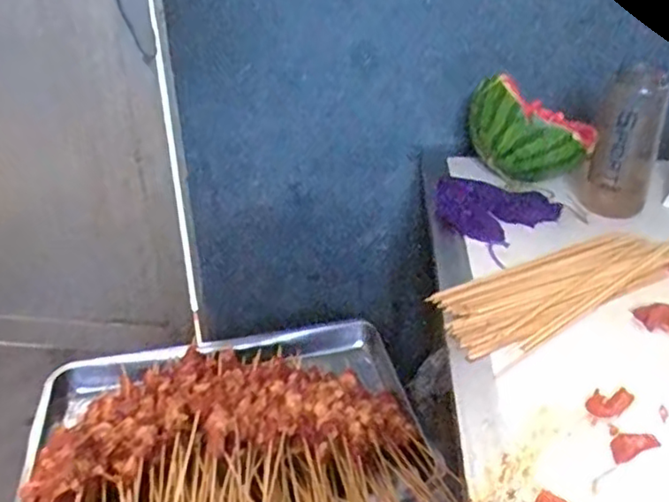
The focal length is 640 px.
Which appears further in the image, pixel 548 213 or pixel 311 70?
pixel 311 70

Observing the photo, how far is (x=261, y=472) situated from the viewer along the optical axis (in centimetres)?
67.7

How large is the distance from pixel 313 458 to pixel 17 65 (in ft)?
3.246

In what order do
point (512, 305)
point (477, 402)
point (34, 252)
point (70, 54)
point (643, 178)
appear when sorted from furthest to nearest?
point (34, 252) → point (70, 54) → point (643, 178) → point (512, 305) → point (477, 402)

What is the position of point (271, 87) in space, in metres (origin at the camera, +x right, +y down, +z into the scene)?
(-0.101, -0.265, 1.035)

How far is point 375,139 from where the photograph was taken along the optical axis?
1068 millimetres

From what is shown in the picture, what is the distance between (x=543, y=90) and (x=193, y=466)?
71.4 cm

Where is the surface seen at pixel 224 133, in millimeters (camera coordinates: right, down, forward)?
(-184, -198, 1074)

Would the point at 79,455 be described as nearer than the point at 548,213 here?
Yes

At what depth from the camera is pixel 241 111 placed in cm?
105.5

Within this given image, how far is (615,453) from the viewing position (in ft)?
1.614

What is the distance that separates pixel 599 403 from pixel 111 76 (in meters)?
0.984

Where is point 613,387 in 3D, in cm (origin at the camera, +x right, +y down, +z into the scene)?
(24.0, 11.8, 55.2)

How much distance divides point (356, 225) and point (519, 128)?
0.367 meters

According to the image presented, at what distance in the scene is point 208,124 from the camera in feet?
3.538

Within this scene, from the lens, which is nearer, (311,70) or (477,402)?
(477,402)

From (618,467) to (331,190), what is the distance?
2.364 feet

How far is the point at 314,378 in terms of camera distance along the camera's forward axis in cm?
78.8

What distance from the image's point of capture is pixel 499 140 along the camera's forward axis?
2.825ft

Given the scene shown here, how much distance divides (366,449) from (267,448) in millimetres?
113

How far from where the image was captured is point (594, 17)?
0.905 metres

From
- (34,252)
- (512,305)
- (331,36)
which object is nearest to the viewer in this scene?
(512,305)

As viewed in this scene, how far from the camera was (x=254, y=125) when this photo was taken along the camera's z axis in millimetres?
1067
